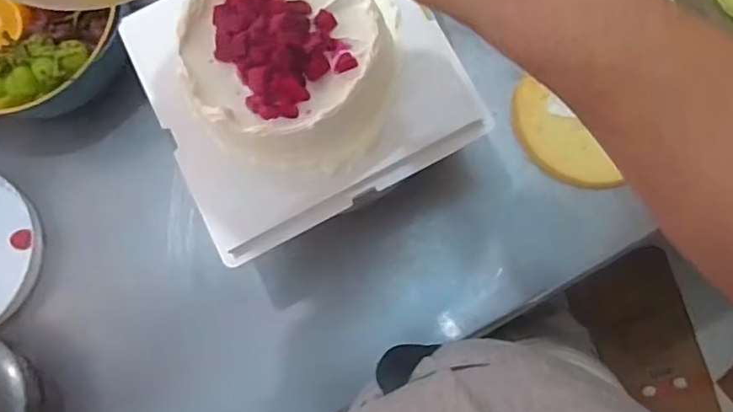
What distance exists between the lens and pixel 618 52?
0.669 ft

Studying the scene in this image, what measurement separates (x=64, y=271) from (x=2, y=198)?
0.388 ft

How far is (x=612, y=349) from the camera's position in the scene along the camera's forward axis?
4.729 feet

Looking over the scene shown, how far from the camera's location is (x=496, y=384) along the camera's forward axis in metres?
0.376

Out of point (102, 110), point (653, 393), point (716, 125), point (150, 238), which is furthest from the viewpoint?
point (653, 393)

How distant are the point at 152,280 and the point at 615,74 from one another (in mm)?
626

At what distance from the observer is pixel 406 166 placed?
1.836 ft

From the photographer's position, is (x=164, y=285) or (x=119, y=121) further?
(x=119, y=121)

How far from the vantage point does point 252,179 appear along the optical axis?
1.833 feet

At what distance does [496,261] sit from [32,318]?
53.8cm

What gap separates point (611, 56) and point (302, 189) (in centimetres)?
38.5

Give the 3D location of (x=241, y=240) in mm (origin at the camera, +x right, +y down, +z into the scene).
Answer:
(-115, 32, 557)

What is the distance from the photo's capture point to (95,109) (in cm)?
82.6

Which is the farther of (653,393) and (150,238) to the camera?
(653,393)

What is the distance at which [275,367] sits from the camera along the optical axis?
0.663 m

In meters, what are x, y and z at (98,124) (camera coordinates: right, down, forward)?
(-0.361, -0.112, 0.829)

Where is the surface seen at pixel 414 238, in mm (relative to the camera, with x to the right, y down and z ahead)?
(59, 38, 681)

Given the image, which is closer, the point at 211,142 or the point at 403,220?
the point at 211,142

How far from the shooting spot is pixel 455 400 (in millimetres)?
352

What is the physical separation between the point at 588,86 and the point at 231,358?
0.554m

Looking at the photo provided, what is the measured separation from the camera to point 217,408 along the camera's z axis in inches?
25.73

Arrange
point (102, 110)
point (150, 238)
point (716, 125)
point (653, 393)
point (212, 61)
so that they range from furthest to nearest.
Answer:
point (653, 393)
point (102, 110)
point (150, 238)
point (212, 61)
point (716, 125)

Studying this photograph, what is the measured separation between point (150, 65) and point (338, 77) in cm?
20.8
